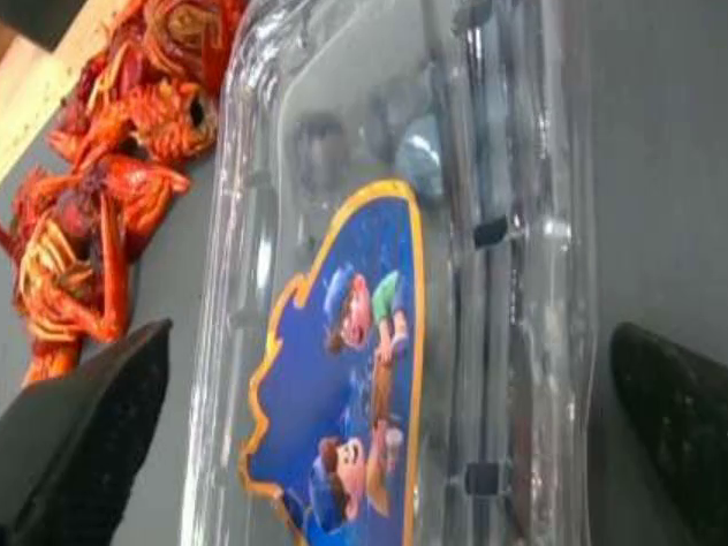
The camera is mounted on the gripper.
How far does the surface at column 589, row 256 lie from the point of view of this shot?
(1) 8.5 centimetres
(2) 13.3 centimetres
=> (2)
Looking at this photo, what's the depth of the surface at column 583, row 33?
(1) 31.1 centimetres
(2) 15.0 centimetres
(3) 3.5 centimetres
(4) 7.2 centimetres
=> (2)
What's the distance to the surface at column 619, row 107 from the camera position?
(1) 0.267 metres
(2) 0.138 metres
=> (2)
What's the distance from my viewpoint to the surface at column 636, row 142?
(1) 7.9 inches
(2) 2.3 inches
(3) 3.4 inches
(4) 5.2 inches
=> (4)
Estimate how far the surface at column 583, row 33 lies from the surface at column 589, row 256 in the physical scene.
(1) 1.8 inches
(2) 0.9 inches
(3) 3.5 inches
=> (1)
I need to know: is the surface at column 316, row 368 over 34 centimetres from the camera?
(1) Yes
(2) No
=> (2)
